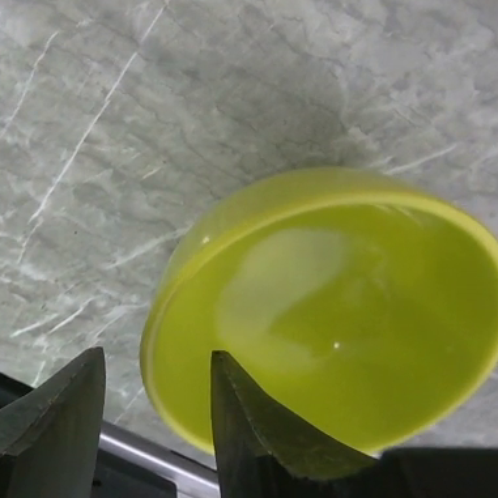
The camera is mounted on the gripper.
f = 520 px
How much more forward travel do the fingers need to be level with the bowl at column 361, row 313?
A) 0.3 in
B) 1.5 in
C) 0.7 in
B
